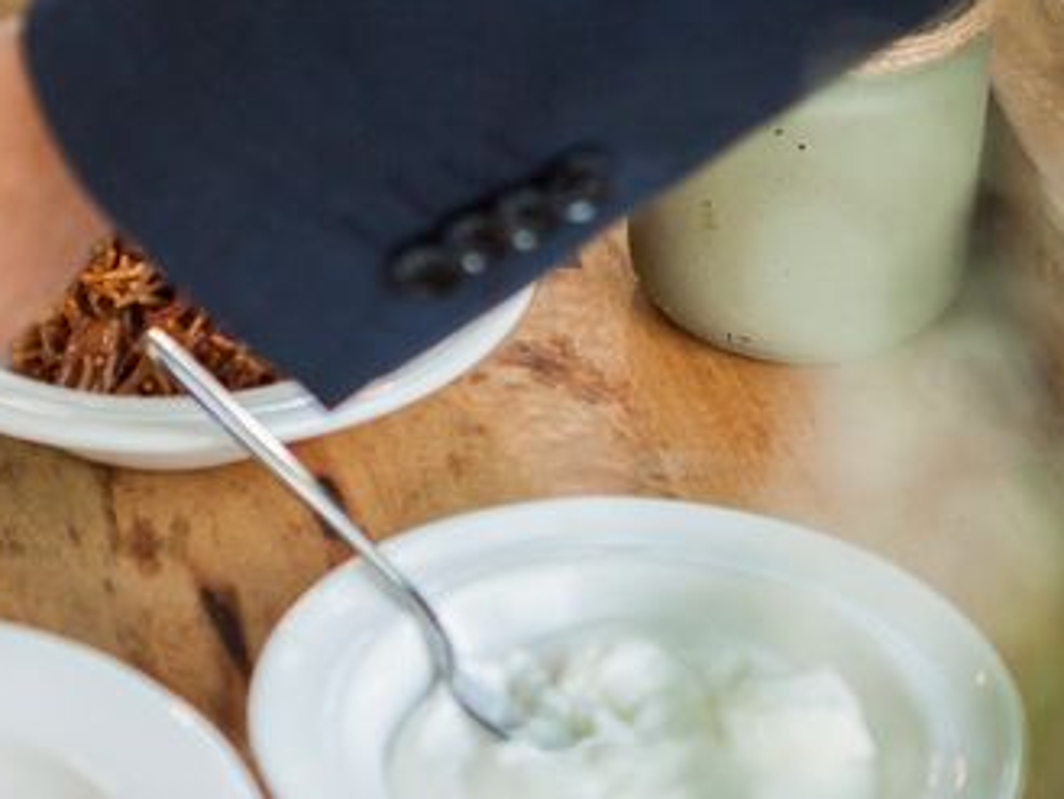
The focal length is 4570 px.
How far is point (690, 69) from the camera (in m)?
0.960
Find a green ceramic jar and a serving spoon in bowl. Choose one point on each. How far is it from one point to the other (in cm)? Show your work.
Green ceramic jar: at (832, 208), depth ≈ 128.5 cm
Serving spoon in bowl: at (357, 541), depth ≈ 118.0 cm
Gap across the image ≈ 16.3 cm
Depth gap = 128.5 − 118.0 = 10.5 cm
Straight-line distance = √(gap across the image² + depth gap²) = √(16.3² + 10.5²) = 19.4 cm
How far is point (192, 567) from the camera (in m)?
1.256
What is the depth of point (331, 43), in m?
0.969
